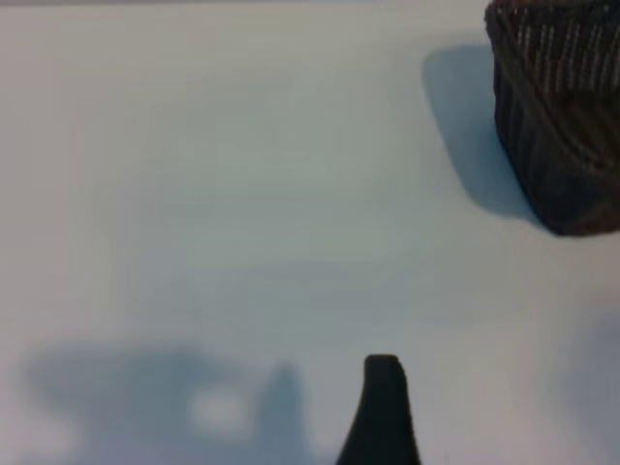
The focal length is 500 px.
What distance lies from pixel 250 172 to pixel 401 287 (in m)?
0.144

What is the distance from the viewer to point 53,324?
312 mm

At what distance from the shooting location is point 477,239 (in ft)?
1.192

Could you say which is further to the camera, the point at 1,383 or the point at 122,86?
the point at 122,86

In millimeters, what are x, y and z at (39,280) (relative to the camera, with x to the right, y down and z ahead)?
(-180, 39, 327)

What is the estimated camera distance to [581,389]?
1.004 feet

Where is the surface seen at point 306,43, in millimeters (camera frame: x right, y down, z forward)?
(-9, -172, 489)

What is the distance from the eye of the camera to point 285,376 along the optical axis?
11.85 inches

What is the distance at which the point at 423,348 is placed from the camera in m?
0.315

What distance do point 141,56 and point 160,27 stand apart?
0.157 ft

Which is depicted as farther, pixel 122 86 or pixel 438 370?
pixel 122 86

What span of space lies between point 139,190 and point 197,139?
0.207ft

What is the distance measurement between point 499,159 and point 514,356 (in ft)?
0.547

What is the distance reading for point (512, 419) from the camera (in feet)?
0.966

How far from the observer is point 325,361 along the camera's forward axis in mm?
307

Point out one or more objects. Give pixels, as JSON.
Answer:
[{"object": "basket", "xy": [562, 116]}]

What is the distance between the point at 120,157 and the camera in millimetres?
387

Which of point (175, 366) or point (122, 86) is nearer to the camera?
point (175, 366)
